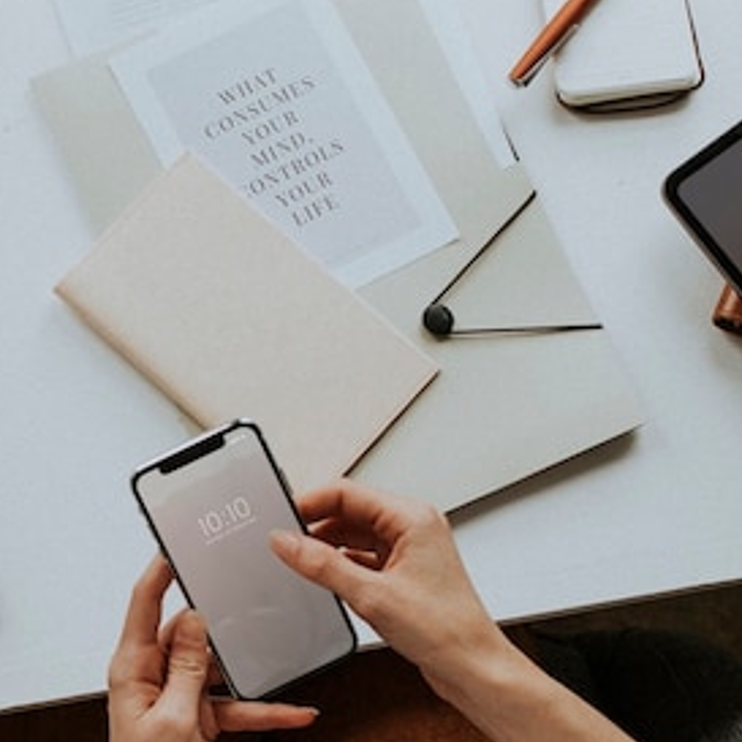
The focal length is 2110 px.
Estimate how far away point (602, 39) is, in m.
1.211
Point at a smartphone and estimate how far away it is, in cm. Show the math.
Pixel: (240, 561)
Endpoints: (188, 441), (297, 680)
Size in pixels = √((297 - 188)² + (680 - 441)²) = 263 px
Real size ≈ 14.1 cm
Depth = focal length · real size / size in pixels = 2110 · 14.1 / 263 = 113.1 cm
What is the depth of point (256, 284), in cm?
119.4
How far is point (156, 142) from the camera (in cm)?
121.0
